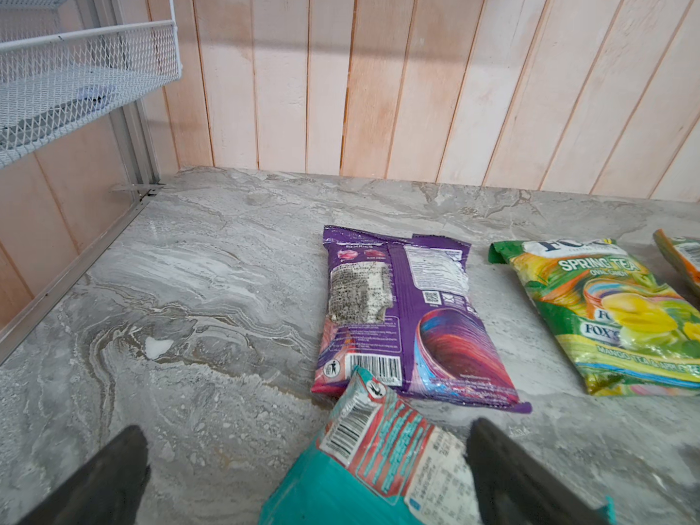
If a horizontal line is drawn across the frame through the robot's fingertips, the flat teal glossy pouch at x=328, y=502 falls below it.
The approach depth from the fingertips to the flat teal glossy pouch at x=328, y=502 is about 21 millimeters.
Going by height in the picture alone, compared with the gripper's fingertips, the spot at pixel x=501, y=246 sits higher.
